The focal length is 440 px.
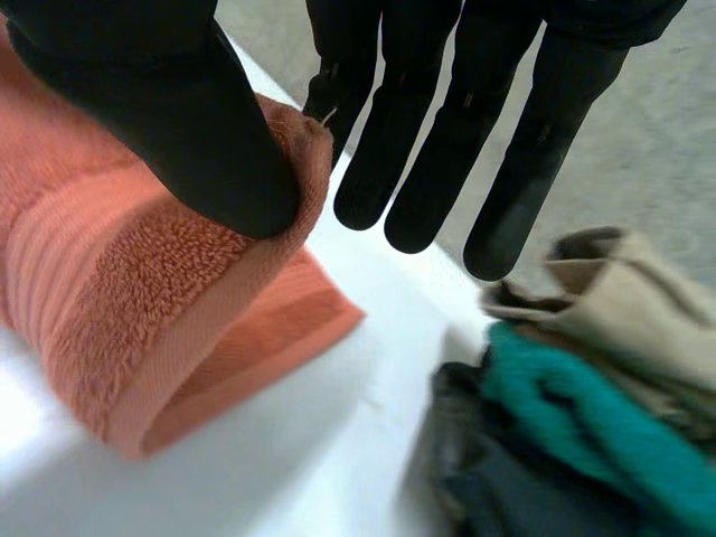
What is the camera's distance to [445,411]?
31.3 cm

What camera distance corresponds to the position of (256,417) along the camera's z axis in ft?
0.82

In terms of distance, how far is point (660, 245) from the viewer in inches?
24.45

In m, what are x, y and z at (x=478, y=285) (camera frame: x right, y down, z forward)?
(0.182, 0.031, 0.647)

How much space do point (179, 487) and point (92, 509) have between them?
36 millimetres

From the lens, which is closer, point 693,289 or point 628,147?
point 693,289

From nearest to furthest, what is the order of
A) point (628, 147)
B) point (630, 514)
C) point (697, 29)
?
point (630, 514), point (697, 29), point (628, 147)

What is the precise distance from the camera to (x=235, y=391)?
25.0cm

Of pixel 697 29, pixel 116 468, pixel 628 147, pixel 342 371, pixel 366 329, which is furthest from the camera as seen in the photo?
pixel 628 147

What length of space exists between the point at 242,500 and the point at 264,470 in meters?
0.02

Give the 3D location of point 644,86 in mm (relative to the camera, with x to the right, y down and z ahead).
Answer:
(364, -223, 545)

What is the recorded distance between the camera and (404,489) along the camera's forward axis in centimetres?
28.1

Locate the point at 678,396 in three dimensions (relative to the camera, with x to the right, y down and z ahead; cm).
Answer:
(17.5, 7.1, 23.5)

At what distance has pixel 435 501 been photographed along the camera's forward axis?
292 millimetres

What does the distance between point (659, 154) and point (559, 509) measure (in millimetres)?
545

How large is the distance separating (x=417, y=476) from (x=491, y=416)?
0.244 feet

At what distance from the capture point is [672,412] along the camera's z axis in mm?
231

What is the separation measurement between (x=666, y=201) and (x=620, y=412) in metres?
0.51

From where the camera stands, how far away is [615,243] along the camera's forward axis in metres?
0.27

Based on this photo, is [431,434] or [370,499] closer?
[370,499]

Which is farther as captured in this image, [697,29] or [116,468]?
[697,29]

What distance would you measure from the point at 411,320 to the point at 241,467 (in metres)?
0.25

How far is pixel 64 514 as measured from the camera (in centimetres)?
16.5
